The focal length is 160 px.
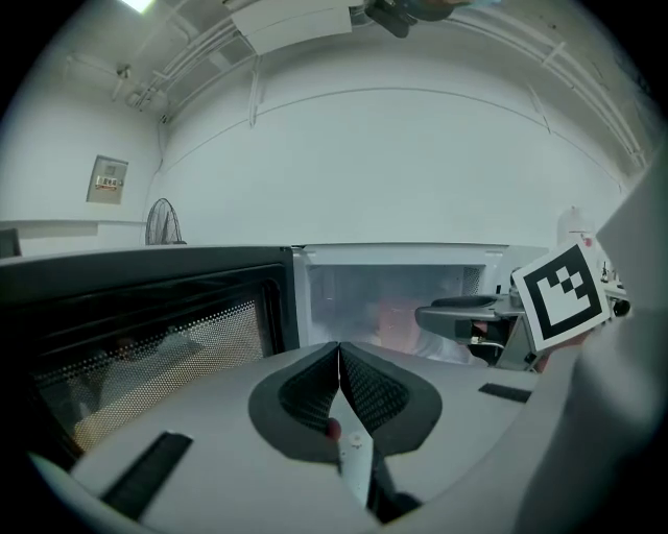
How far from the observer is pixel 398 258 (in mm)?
203

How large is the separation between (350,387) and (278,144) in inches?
50.35

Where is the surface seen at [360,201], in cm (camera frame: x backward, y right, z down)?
(-83.2, 14.4, -35.7)

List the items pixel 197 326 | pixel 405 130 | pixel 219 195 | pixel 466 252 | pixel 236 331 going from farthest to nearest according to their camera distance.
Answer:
pixel 219 195 → pixel 405 130 → pixel 466 252 → pixel 236 331 → pixel 197 326

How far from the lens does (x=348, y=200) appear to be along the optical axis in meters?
0.84

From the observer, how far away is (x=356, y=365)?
0.274 feet

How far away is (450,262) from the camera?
0.619 ft

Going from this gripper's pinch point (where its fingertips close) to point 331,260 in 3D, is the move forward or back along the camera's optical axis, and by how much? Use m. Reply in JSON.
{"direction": "forward", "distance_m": 0.112}

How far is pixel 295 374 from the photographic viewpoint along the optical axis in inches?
2.65

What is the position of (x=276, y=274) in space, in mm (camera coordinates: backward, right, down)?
(-185, -71, 11)

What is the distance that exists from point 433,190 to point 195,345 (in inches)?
41.29

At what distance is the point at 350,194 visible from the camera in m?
0.84

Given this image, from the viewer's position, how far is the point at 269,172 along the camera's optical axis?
91.9 centimetres

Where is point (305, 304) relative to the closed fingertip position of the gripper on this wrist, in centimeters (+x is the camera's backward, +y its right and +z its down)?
(-12.7, -5.3, 0.5)

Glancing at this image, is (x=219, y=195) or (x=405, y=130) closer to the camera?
(x=405, y=130)

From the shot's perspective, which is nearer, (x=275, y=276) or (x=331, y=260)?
(x=275, y=276)

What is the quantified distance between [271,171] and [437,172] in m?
1.02

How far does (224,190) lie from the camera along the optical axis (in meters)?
1.00

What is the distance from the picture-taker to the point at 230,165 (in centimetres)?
97.8

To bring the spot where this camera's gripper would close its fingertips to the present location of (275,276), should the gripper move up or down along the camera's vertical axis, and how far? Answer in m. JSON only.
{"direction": "up", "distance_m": 0.040}

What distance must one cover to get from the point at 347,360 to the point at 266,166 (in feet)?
3.95

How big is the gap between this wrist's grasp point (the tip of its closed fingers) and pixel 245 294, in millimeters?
112

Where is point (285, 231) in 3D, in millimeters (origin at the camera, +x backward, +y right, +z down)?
(-935, -303, -216)

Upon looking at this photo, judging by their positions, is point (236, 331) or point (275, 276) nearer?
point (236, 331)

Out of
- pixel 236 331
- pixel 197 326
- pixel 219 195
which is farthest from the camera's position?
pixel 219 195

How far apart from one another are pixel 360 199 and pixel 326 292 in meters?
0.61

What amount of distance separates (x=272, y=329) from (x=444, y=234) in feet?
3.02
